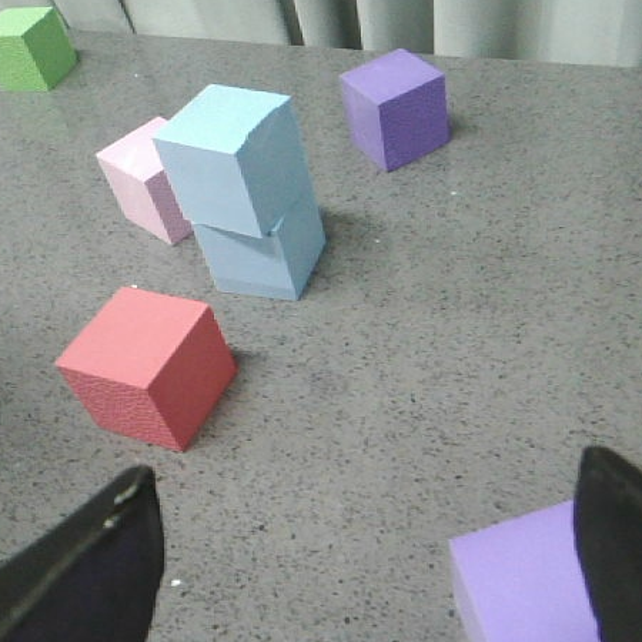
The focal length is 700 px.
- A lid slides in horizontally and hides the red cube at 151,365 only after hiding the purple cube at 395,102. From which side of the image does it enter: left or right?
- right
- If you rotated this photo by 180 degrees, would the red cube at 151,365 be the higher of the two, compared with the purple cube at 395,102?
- yes
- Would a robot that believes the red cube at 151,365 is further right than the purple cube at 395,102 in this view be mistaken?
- yes
